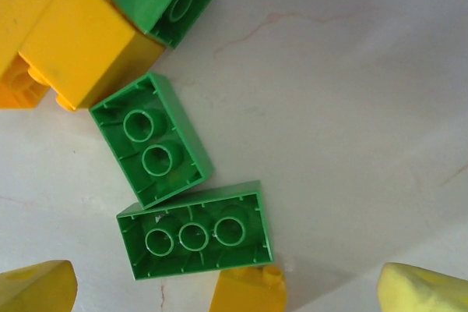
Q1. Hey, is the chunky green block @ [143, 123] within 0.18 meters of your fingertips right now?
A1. yes

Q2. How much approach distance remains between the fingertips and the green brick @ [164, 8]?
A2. It's 5.0 centimeters.

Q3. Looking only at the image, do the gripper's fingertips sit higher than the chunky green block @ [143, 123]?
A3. No.

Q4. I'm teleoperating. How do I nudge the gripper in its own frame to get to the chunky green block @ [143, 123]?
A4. You'd move 3.6 centimeters to the left, 2.9 centimeters up and 5.8 centimeters forward.

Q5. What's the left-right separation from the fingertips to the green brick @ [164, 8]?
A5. Around 2.2 centimeters to the left.

